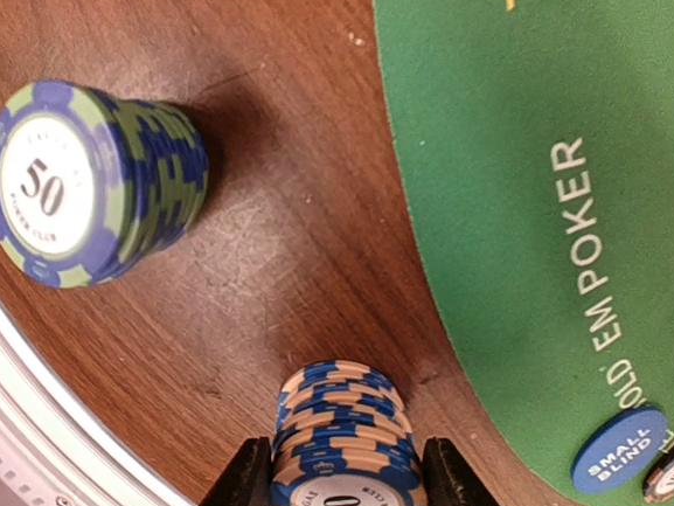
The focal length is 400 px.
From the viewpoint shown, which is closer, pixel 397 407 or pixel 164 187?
pixel 164 187

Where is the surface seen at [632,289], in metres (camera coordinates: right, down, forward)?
(0.096, 0.012, 0.104)

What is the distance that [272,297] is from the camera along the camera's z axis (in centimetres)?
11.1

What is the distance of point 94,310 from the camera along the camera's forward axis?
11.6 centimetres

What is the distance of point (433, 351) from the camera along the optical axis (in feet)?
0.376

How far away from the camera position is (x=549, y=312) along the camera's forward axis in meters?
0.107

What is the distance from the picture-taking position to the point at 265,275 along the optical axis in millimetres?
109

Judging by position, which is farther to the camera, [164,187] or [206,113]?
[206,113]

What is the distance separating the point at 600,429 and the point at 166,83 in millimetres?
190

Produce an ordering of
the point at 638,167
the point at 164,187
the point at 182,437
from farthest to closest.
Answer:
the point at 182,437
the point at 638,167
the point at 164,187

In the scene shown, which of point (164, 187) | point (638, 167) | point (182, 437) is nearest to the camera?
point (164, 187)

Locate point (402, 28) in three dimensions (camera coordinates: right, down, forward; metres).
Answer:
(0.016, -0.056, 0.087)

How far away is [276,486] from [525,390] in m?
0.084

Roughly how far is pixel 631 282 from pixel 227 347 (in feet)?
0.430

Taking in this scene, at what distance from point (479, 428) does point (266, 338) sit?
80 millimetres

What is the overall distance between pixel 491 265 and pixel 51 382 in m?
0.168

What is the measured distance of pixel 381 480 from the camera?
0.077 m

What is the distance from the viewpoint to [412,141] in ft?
0.312

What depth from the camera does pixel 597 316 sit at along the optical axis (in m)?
0.107

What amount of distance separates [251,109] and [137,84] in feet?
0.116

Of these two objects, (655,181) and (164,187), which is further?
(655,181)

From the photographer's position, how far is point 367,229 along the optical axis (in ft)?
0.343

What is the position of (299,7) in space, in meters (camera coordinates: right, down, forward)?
(-0.010, -0.063, 0.088)
